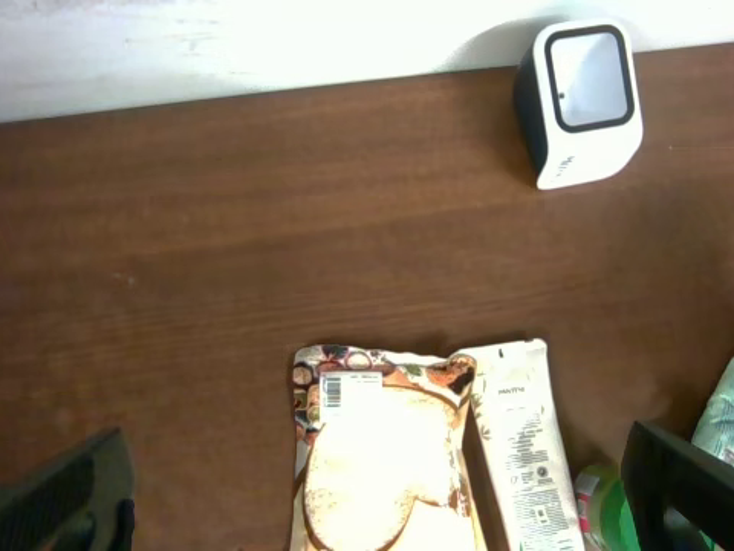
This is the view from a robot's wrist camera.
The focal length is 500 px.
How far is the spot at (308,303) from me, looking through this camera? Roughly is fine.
About 435mm from the camera.
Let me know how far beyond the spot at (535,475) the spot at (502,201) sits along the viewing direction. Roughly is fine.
92mm farther.
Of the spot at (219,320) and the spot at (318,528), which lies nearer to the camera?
The spot at (318,528) is closest.
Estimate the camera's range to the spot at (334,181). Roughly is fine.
I'd estimate 467mm.
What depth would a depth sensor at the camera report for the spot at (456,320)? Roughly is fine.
Around 435mm.
